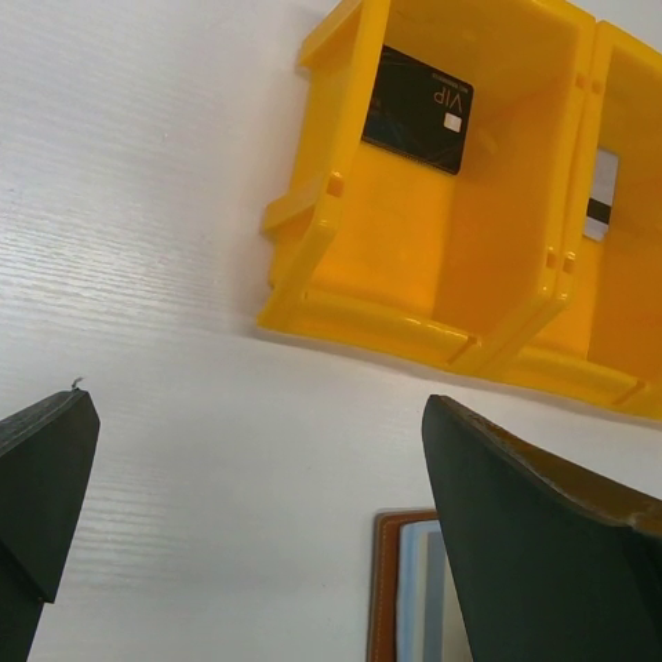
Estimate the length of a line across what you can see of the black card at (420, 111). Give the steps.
Physical size: about 5.4 cm
Edge pixels: (403, 157), (436, 69)
Size in the image = sqrt((436 - 403)^2 + (157 - 69)^2) = 94 px
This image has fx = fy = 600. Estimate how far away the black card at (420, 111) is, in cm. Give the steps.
Distance from the camera = focal length * physical size / size in the image = 600 * 5.4 / 94 = 34.5 cm
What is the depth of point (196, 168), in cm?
29.0
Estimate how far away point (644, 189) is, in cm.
36.7
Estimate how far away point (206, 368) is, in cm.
29.2
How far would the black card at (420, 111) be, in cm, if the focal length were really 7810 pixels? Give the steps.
Distance from the camera = focal length * physical size / size in the image = 7810 * 5.4 / 94 = 448.7 cm
